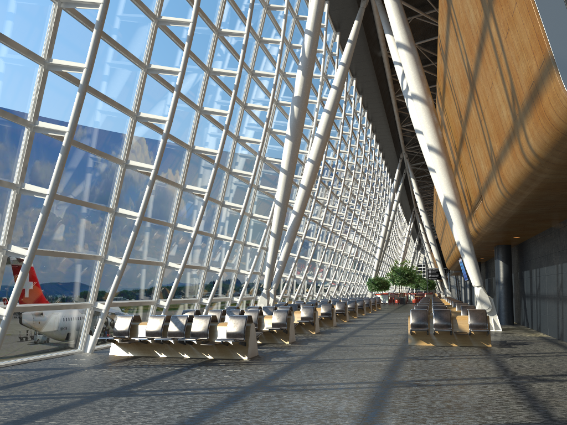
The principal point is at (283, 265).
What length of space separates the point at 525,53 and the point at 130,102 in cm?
823

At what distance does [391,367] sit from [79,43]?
8.34 m

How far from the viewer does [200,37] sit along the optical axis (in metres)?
13.0

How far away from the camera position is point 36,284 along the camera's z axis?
378 inches

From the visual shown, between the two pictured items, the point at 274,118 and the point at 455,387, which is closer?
the point at 455,387

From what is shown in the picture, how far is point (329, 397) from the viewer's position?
6207mm

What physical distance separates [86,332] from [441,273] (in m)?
41.2

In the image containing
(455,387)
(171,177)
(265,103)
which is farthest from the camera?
(265,103)

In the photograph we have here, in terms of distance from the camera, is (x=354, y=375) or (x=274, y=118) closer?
(x=354, y=375)

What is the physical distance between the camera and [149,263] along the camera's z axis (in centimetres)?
1304

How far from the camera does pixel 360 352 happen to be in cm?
1075

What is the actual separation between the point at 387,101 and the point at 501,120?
27.6 m

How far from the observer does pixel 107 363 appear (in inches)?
373

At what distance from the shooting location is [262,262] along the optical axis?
21541 millimetres

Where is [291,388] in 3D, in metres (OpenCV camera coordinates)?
(0.11, 1.72, 6.83)

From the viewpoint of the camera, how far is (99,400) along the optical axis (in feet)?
20.2

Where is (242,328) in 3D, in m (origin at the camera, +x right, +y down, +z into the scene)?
(-0.84, 1.29, 9.93)

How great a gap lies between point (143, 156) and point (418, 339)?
8.07 metres

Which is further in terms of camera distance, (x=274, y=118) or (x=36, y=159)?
(x=274, y=118)

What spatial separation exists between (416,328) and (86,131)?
8450 millimetres

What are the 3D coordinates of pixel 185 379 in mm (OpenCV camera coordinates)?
(-1535, 1780, 7626)

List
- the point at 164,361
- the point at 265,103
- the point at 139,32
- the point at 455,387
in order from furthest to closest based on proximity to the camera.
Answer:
the point at 265,103 > the point at 139,32 > the point at 164,361 > the point at 455,387

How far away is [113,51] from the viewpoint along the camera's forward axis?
10123mm
